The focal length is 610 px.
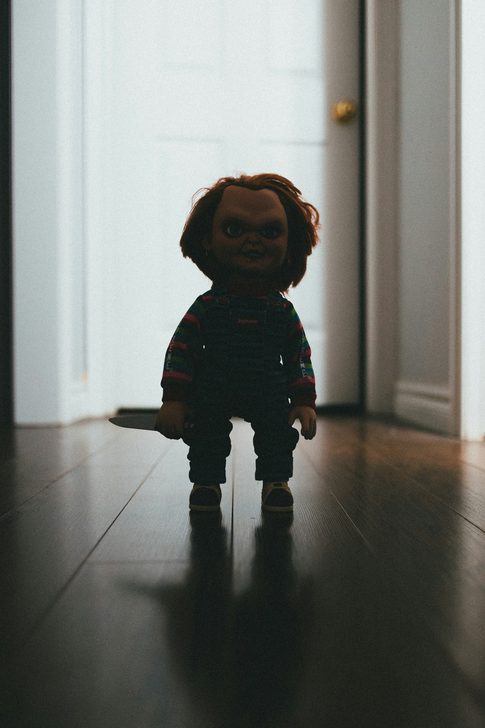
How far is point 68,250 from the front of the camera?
182 centimetres

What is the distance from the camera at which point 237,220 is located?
32.7 inches

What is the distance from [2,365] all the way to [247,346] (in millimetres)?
1187

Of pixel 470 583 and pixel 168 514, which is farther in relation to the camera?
pixel 168 514

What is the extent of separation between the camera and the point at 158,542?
0.69 meters

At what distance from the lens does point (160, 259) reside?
6.97 feet

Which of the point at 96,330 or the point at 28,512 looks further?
the point at 96,330

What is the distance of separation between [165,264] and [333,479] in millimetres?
1291

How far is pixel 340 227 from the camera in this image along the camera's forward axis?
2205mm

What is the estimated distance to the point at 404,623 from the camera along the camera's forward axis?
0.47 m

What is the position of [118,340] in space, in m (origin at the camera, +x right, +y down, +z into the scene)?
(-0.44, -0.08, 2.14)

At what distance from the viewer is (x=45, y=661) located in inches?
16.2

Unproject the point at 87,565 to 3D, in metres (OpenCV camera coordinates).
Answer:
(-0.16, 0.20, 0.61)

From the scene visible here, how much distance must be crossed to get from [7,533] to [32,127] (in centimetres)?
139

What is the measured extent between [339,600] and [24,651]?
0.25 m

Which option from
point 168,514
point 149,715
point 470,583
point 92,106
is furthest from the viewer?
point 92,106

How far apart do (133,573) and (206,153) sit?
1810mm

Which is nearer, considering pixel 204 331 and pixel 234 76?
pixel 204 331

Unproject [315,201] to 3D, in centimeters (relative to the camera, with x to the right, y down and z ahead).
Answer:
(26, -59, 219)

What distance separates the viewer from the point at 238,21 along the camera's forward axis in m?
2.13

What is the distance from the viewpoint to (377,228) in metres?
2.15

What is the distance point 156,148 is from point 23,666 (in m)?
1.97

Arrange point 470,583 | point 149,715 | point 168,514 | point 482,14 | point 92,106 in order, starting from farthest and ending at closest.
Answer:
point 92,106 > point 482,14 > point 168,514 > point 470,583 > point 149,715
